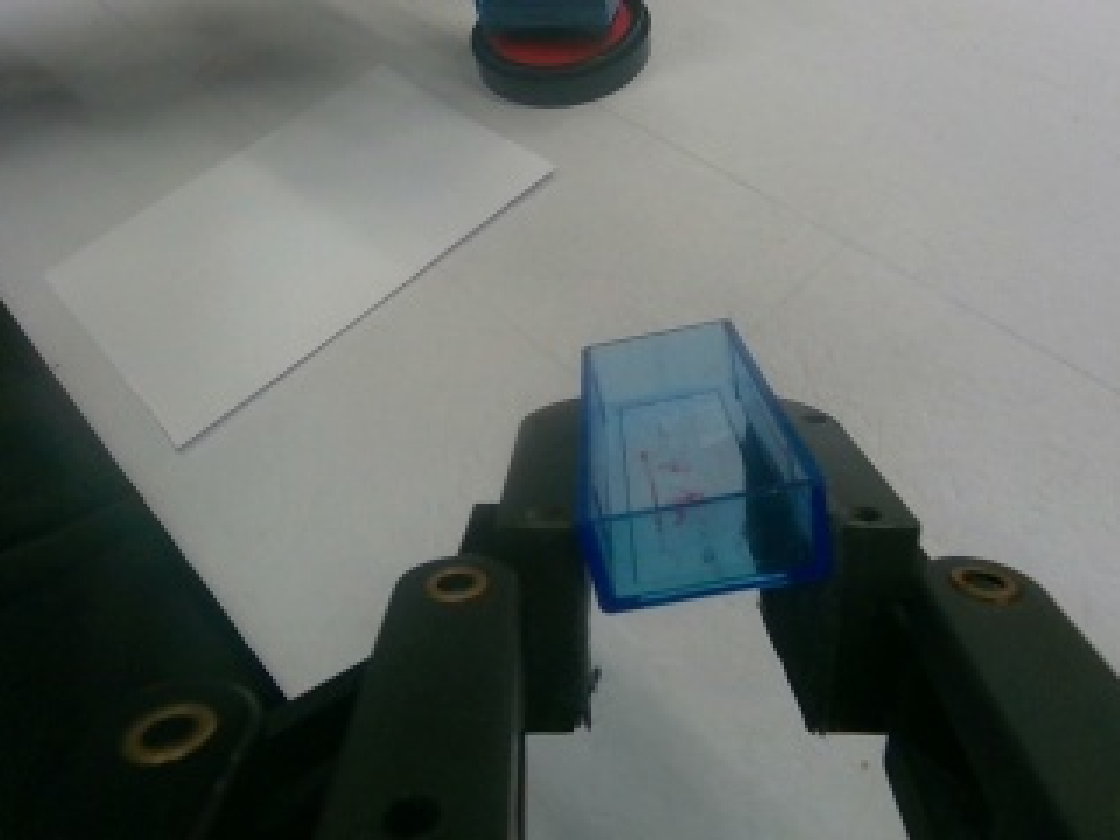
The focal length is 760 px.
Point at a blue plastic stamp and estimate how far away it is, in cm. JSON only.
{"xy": [701, 516], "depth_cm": 7.6}
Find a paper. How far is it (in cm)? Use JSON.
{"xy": [211, 292], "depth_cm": 24.8}
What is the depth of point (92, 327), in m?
0.24
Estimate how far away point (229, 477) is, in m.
0.21
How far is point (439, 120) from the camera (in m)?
0.28
